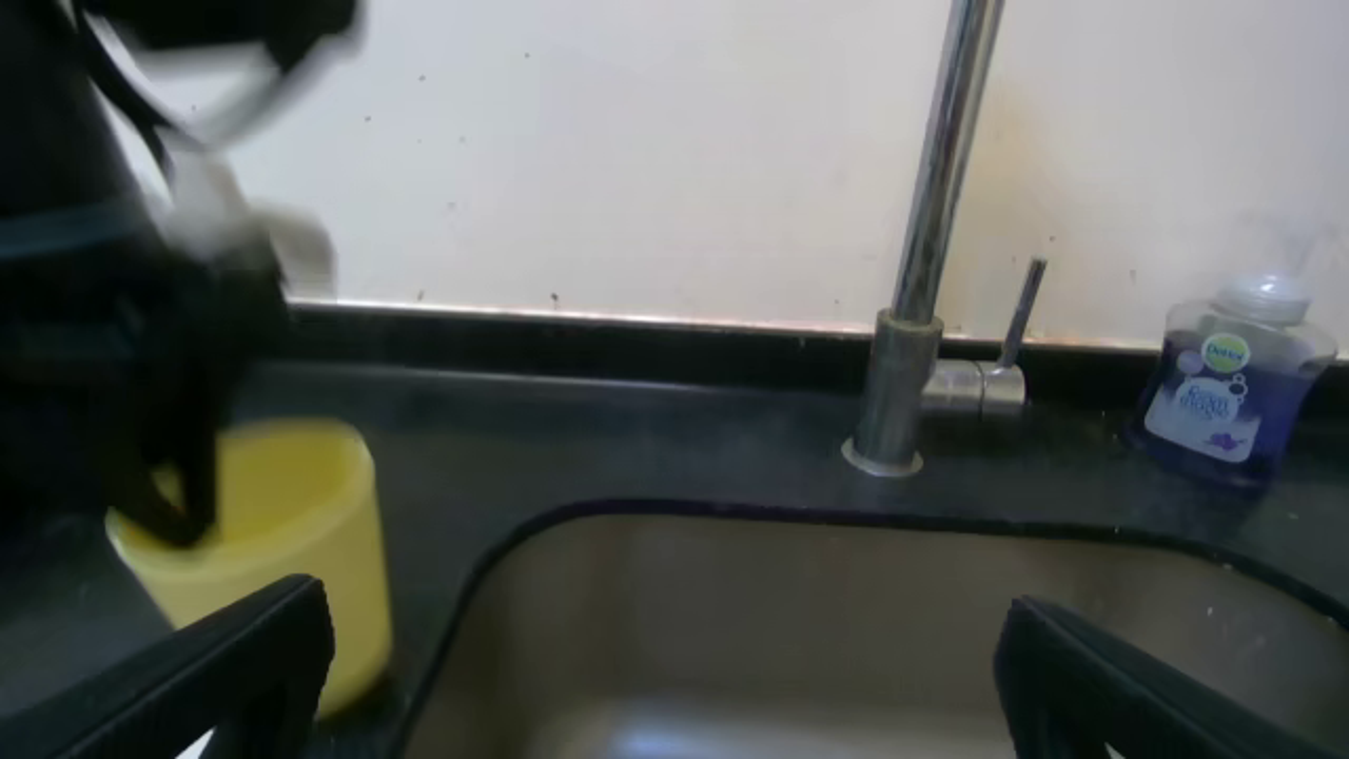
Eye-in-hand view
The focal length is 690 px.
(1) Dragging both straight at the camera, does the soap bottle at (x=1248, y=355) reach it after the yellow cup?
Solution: yes
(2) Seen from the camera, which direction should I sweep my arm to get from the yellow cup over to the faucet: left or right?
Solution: right
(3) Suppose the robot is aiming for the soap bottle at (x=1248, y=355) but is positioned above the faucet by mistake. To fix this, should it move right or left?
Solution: right
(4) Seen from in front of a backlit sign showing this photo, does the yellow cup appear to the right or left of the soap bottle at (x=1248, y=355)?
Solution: left
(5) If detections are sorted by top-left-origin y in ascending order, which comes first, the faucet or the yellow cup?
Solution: the faucet
